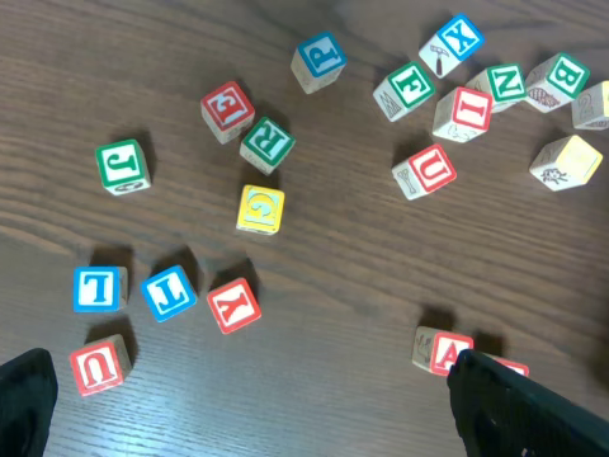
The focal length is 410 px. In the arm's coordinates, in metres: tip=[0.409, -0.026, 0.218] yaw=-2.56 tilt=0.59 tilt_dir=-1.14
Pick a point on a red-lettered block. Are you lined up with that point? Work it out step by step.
Red-lettered block: pixel (234, 304)
Where the gripper would land: (219, 311)
Gap right in the picture ≈ 0.010 m
Gap up in the picture ≈ 0.006 m
Picture right, in the arm's axes = (cos(yaw), sin(yaw)) = (cos(-2.56), sin(-2.56)) = (-0.836, -0.549)
Picture up, in the arm's axes = (-sin(yaw), cos(yaw)) = (0.549, -0.836)
Move = gap right × picture right + gap up × picture up = 0.010 × (-0.836, -0.549) + 0.006 × (0.549, -0.836) = (-0.005, -0.011) m
Target = tip + move = (0.409, -0.026) + (-0.005, -0.011) = (0.404, -0.037) m
Length of the move = √((-0.005)² + (-0.011)²) = 0.012 m
Lined up (within 0.02 m)? 0.012 < 0.02, so yes
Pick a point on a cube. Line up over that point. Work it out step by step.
Cube: pixel (458, 39)
Where the gripper would land: (219, 311)
Gap right in the picture ≈ 0.182 m
Gap up in the picture ≈ 0.209 m
Picture right, in the arm's axes = (cos(yaw), sin(yaw)) = (cos(-2.56), sin(-2.56)) = (-0.836, -0.549)
Picture up, in the arm's axes = (-sin(yaw), cos(yaw)) = (0.549, -0.836)
Move = gap right × picture right + gap up × picture up = 0.182 × (-0.836, -0.549) + 0.209 × (0.549, -0.836) = (-0.037, -0.275) m
Target = tip + move = (0.409, -0.026) + (-0.037, -0.275) = (0.372, -0.301) m
Length of the move = √((-0.037)² + (-0.275)²) = 0.277 m
Lined up before moving (within 0.02 m)? 0.277 ≥ 0.02, so no
